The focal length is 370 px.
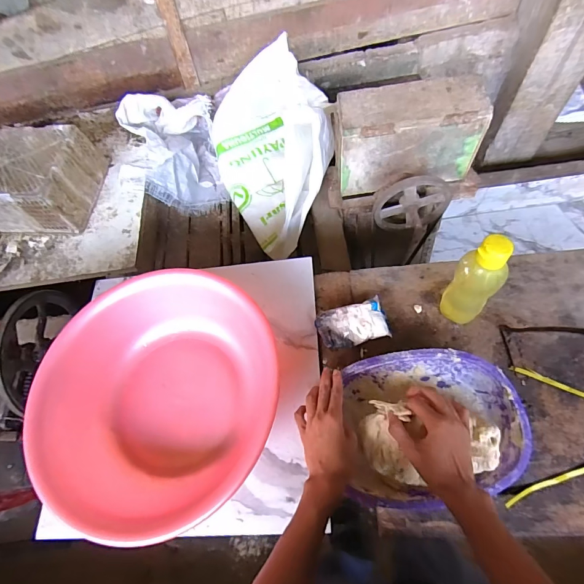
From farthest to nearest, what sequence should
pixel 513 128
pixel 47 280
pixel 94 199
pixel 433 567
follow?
1. pixel 513 128
2. pixel 94 199
3. pixel 47 280
4. pixel 433 567

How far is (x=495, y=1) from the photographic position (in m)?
1.43

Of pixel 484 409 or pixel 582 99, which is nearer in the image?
pixel 484 409

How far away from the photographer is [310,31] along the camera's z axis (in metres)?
1.41

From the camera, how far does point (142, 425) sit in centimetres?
66.4

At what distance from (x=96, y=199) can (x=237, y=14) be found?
2.729 feet

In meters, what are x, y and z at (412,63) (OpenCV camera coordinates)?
(0.488, -0.923, 1.490)

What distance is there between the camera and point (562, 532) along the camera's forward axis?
0.54 m

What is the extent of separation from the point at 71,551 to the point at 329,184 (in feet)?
5.14

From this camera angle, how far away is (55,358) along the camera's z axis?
2.048ft

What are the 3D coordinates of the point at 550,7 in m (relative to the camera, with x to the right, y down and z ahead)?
(0.901, -0.990, 1.284)

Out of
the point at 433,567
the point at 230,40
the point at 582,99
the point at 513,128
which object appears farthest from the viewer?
the point at 582,99

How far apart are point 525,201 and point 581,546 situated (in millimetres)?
1354

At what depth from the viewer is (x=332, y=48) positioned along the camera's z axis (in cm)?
147.6

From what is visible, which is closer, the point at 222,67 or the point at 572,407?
the point at 572,407

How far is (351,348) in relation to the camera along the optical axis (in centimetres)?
68.7

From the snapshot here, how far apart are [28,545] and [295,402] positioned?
1.28 metres

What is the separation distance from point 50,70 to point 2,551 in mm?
1692

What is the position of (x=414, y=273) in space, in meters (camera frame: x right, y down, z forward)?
(0.248, -0.038, 0.746)

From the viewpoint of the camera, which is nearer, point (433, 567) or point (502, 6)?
point (433, 567)

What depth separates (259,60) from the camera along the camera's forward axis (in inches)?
52.62

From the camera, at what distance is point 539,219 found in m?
1.71

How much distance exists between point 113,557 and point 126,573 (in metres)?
0.08
